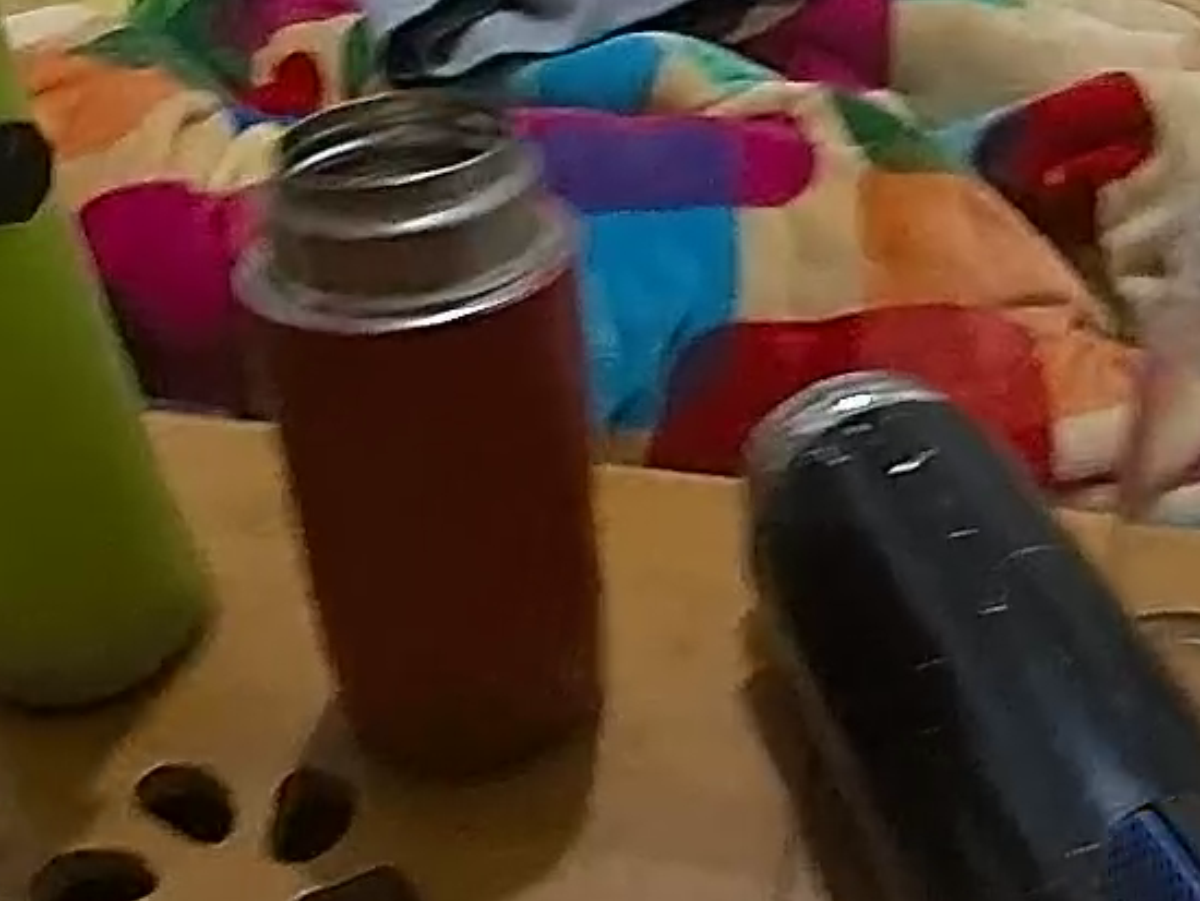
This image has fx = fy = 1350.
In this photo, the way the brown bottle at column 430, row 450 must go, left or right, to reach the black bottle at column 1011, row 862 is right.
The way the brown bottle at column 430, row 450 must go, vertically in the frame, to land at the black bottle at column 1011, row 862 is down.
